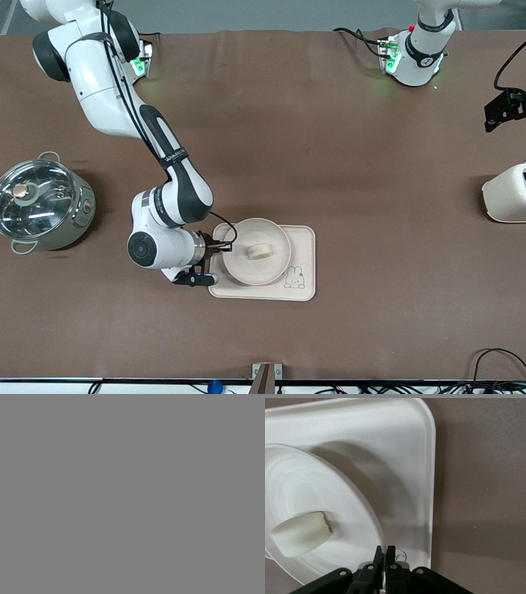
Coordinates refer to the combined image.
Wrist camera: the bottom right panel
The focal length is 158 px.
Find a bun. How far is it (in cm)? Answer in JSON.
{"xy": [299, 535], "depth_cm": 18.2}
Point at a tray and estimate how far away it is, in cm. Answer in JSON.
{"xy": [419, 459], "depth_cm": 14.4}
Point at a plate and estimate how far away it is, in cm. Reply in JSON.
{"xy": [314, 496], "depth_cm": 19.9}
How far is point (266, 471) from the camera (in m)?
0.188
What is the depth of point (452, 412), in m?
0.124
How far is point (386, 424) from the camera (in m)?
0.143
